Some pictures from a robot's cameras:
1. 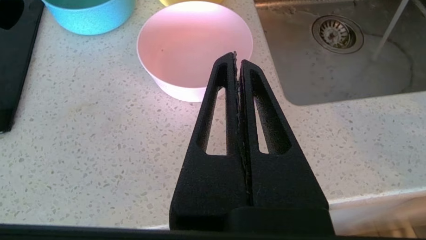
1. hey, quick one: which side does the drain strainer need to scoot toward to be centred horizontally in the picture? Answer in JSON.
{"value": "left"}
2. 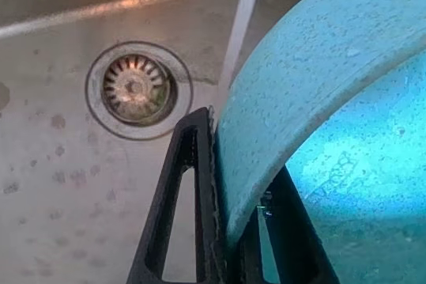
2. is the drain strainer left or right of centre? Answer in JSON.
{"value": "left"}
